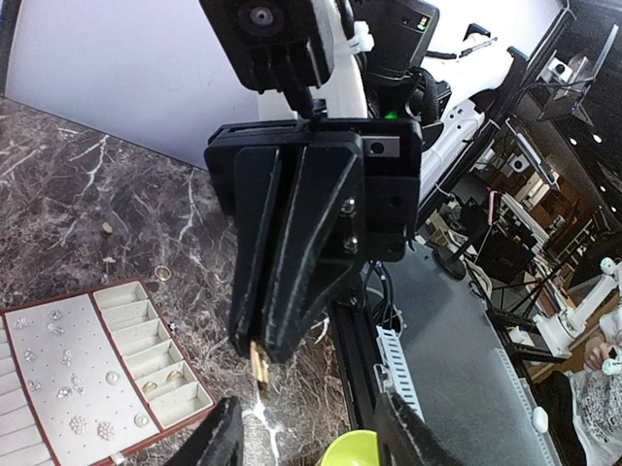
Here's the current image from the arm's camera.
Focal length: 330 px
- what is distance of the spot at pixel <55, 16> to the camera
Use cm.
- Roughly 40.9 centimeters
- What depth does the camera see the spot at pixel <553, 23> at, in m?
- Roughly 0.482 meters
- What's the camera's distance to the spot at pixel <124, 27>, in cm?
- Roughly 45.7 centimeters
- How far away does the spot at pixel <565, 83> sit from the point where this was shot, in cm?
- Roughly 52.6 centimeters
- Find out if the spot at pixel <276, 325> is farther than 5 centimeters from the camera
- Yes
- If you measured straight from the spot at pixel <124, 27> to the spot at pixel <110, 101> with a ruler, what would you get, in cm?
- Roughly 14.7 centimeters
